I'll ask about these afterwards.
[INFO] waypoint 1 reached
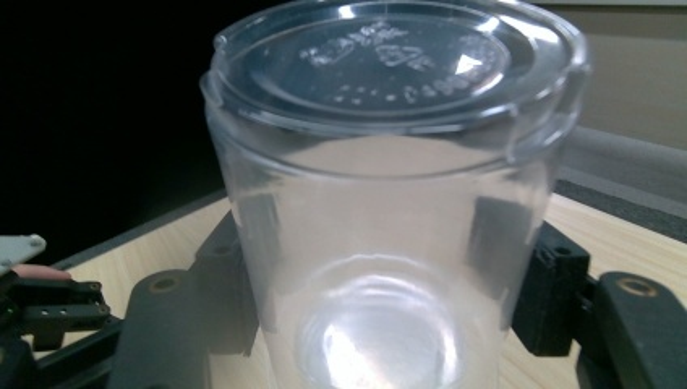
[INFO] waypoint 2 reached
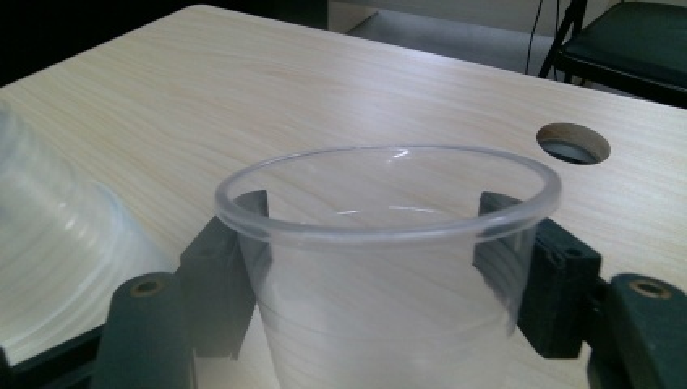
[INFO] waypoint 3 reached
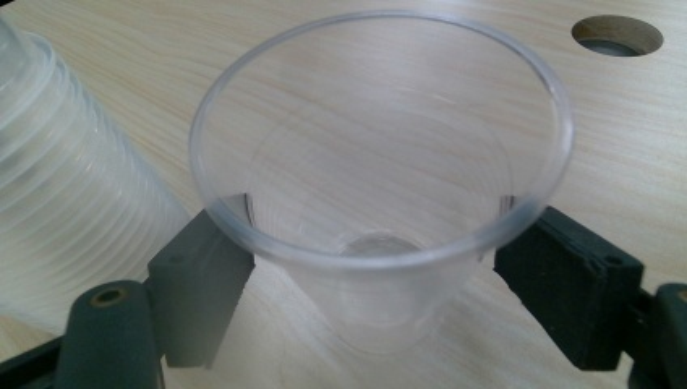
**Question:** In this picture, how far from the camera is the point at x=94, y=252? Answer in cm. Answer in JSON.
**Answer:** {"estimate_cm": 11.3}

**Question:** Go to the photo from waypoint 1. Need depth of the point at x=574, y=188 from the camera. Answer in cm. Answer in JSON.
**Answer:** {"estimate_cm": 174.9}

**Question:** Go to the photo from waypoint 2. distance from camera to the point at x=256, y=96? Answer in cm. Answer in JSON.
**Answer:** {"estimate_cm": 34.6}

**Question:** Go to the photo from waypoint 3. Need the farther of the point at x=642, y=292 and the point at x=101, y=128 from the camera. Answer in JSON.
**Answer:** {"estimate": "point at x=101, y=128"}

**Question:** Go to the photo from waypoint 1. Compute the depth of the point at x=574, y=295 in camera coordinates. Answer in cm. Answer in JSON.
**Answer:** {"estimate_cm": 7.2}

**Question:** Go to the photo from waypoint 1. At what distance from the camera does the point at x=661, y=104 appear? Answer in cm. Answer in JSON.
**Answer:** {"estimate_cm": 122.8}

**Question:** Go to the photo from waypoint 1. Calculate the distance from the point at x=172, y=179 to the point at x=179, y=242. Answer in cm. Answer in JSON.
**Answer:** {"estimate_cm": 39.2}

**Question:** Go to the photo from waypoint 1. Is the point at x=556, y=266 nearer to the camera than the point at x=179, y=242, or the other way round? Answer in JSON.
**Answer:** {"estimate": "point at x=556, y=266"}

